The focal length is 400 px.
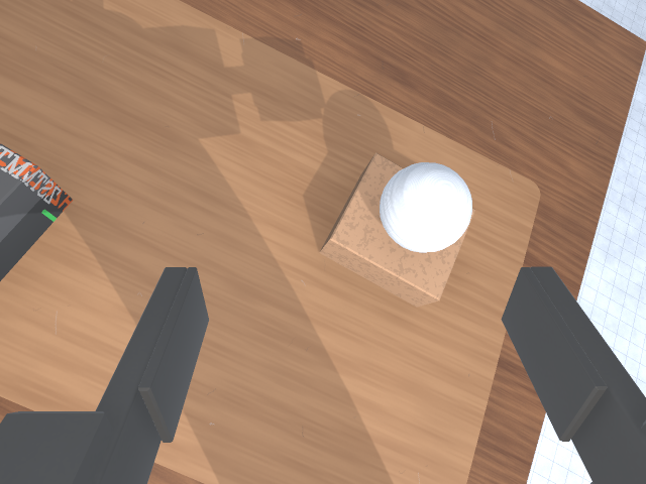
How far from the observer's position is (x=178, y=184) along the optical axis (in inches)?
8.81

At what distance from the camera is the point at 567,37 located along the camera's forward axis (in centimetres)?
32.0

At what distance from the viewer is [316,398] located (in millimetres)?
207

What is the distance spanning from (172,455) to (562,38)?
39.0cm

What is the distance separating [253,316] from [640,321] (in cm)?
118.2

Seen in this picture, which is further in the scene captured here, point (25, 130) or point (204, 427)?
point (25, 130)

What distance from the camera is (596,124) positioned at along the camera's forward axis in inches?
11.83

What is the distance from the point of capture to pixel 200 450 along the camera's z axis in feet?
0.63

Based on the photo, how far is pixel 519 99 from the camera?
292mm

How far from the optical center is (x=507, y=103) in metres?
0.29

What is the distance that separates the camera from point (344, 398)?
21.0 cm

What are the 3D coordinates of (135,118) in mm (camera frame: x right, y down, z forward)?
(-106, -70, 229)

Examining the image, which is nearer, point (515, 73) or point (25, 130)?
point (25, 130)

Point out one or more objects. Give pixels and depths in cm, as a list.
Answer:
- ball (426, 207): 17.2 cm
- box (378, 251): 20.5 cm

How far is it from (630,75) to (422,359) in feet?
0.96

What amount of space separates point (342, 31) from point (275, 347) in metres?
0.21

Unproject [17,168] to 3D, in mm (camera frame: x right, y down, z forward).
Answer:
(-128, -31, 170)

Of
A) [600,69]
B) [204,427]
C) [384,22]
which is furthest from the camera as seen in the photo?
[600,69]
